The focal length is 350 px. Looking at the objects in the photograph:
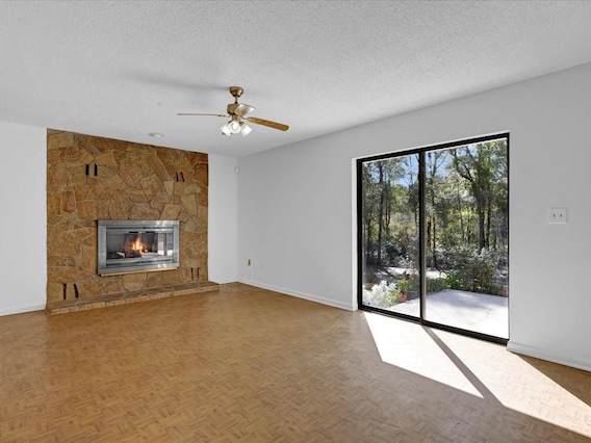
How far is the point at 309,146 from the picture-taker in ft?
18.1

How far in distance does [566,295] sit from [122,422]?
3.59 metres

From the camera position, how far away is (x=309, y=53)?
2716 mm

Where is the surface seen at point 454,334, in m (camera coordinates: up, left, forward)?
(-1.26, -1.77, 3.83)

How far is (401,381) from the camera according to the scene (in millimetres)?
2716

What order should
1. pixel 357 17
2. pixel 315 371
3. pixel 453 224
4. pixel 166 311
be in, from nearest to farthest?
pixel 357 17, pixel 315 371, pixel 453 224, pixel 166 311

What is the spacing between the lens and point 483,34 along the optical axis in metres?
2.42

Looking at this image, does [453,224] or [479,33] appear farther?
[453,224]

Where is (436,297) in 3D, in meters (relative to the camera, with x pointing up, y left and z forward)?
(-0.91, -1.67, 4.08)

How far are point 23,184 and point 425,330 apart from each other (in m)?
5.61

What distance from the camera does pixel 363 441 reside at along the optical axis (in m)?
2.00

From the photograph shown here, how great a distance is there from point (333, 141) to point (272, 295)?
8.84 ft

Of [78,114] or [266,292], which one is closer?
[78,114]

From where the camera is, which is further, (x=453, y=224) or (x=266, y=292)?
(x=266, y=292)

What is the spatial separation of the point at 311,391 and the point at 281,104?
2.88 m

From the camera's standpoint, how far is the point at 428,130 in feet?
13.0

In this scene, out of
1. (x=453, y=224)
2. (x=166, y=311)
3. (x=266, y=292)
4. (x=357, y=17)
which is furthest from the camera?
(x=266, y=292)

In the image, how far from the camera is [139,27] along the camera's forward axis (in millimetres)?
2369

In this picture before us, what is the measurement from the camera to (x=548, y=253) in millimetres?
3081

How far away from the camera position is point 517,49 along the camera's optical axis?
262 centimetres

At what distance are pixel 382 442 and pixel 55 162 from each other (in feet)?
18.0

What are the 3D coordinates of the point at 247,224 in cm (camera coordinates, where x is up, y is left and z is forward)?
(-5, 96, 693)

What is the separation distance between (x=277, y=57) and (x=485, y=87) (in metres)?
2.10
